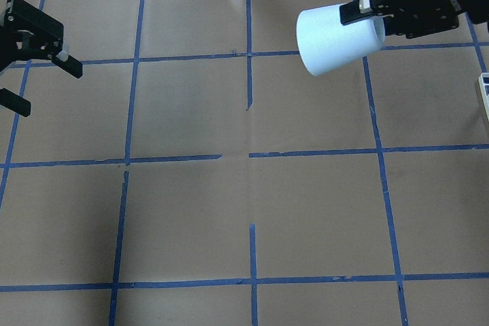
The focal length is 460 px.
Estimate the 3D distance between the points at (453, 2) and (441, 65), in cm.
51.5
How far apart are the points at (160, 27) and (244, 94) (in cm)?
26.3
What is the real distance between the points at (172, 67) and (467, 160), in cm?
61.6
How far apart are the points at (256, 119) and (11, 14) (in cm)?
54.2
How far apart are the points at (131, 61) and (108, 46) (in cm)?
7.6
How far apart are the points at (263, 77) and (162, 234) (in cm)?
38.3
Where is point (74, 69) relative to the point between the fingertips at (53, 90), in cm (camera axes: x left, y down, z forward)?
-3.7, -1.9, -3.0
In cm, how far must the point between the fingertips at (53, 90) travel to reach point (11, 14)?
11.9
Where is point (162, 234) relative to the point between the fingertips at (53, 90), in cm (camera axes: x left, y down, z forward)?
-7.9, 21.5, 28.7
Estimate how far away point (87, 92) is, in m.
0.965
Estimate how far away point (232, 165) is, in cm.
87.4
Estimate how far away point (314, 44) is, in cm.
52.4
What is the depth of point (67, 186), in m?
0.875
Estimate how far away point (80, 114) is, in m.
0.944
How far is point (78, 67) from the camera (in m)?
0.513
